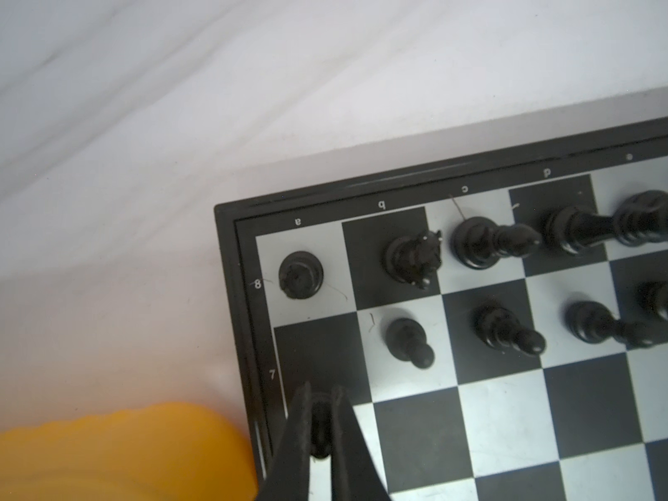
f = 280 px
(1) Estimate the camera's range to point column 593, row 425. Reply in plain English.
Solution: Close to 122 millimeters.
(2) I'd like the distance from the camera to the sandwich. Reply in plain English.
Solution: I don't see any sandwich in this image.
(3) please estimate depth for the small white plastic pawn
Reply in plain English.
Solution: I can't spot any small white plastic pawn.
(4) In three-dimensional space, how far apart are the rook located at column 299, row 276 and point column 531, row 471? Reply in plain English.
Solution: That's roughly 121 millimeters.
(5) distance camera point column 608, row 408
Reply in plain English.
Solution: It's roughly 123 millimeters from the lens.
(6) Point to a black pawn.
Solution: column 320, row 426
